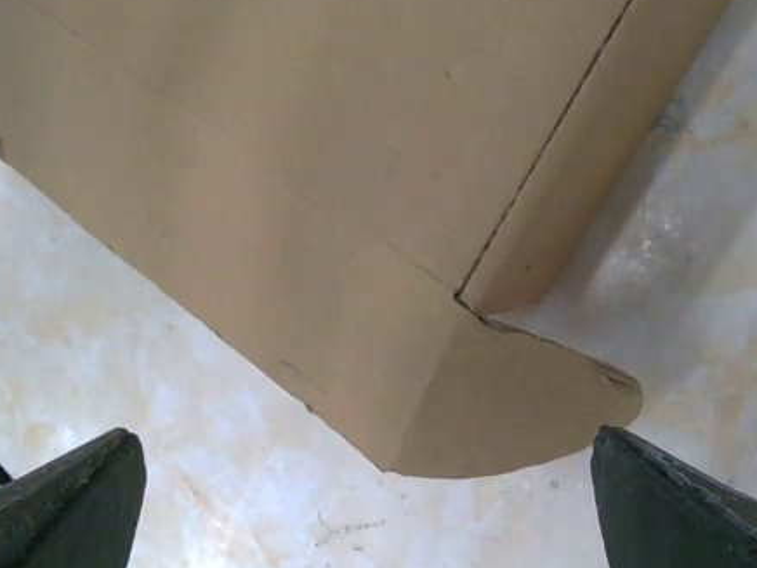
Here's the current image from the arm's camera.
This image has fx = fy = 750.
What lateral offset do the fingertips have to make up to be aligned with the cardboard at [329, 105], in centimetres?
Left: 1.0 cm
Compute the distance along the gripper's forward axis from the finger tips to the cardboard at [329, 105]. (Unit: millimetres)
82 mm
